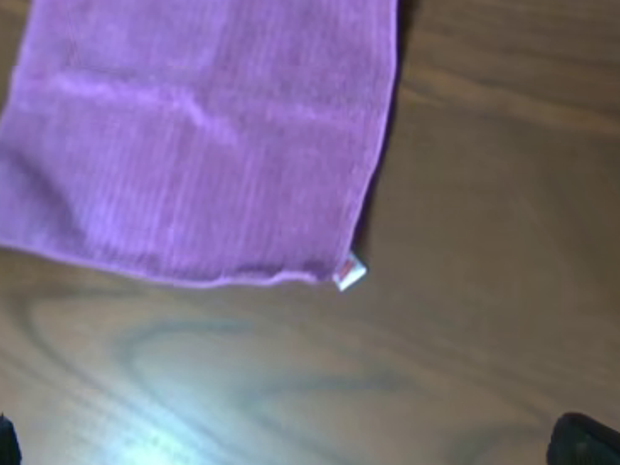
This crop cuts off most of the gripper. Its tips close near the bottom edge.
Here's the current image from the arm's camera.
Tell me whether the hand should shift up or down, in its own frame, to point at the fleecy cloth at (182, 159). Down
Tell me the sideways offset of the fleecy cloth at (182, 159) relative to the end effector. 0.070 meters left
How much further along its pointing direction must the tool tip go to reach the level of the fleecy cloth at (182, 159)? Roughly 0.320 meters
